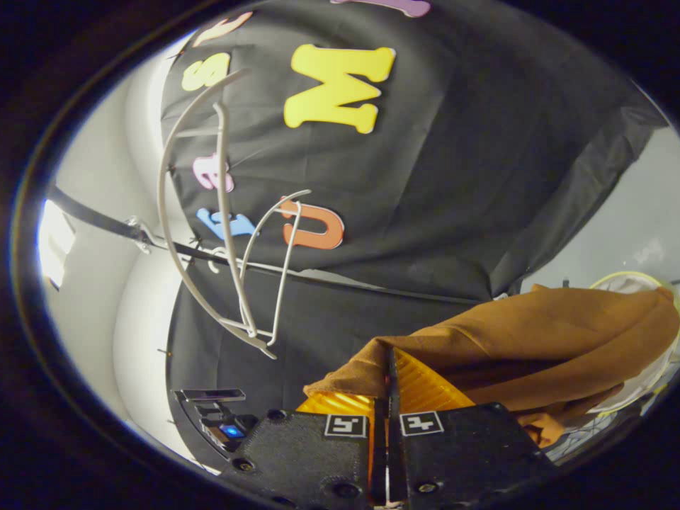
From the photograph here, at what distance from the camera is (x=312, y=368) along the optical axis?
1.123 metres

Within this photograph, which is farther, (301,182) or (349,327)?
(349,327)

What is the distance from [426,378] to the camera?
0.312 feet

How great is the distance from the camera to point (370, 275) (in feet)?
4.208

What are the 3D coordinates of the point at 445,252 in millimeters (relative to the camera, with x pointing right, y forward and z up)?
(523, 1041, 16)

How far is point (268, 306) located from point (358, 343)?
20.40 inches

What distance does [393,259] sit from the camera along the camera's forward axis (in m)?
1.131

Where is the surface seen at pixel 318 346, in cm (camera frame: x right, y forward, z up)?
(-13.0, 112.1, -54.4)

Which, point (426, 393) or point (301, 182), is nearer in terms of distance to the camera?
point (426, 393)

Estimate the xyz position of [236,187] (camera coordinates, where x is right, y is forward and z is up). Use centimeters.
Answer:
(-46.3, 89.0, 33.2)

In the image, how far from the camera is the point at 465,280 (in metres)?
1.208

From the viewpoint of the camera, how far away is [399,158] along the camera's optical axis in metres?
0.686

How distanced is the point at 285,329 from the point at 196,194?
92.2 cm

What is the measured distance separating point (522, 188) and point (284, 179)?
0.960m

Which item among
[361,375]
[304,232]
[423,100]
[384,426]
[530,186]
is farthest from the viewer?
[304,232]

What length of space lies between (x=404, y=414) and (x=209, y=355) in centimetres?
142.9

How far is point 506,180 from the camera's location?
0.662 m

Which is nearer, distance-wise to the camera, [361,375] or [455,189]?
[361,375]

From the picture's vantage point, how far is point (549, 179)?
0.589 metres

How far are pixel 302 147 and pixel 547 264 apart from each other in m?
1.384

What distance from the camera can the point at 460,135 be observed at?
1.877 feet

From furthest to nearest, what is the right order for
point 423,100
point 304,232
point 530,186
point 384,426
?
point 304,232, point 530,186, point 423,100, point 384,426

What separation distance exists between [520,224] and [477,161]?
467 millimetres
